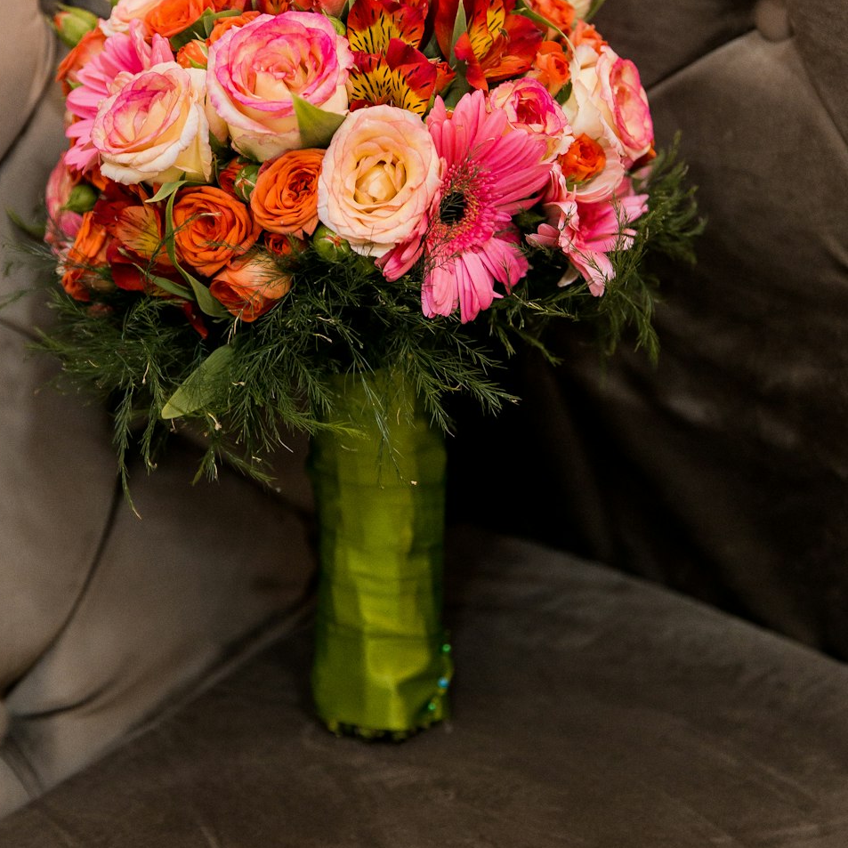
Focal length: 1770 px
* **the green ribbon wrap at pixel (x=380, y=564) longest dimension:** 6.0 inches
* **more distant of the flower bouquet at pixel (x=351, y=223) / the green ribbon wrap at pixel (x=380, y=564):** The green ribbon wrap
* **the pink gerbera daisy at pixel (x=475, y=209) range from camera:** 25.1 inches
